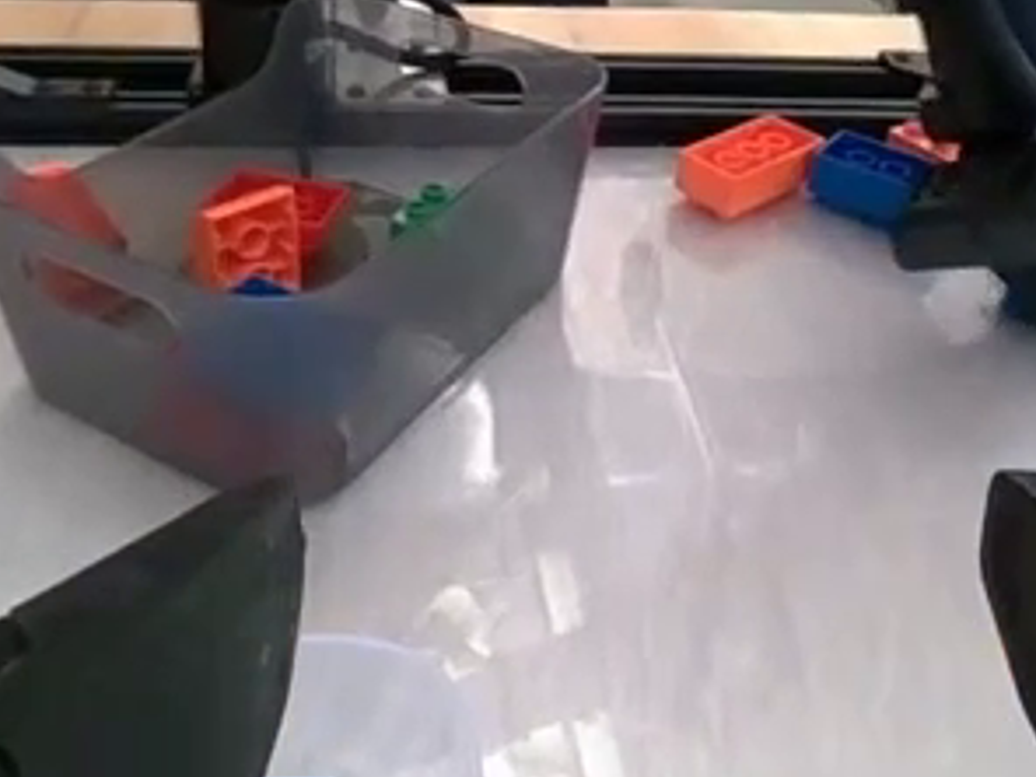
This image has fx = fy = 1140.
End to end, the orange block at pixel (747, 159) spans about 7.1 centimeters.
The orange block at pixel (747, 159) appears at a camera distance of 50.0 centimeters.
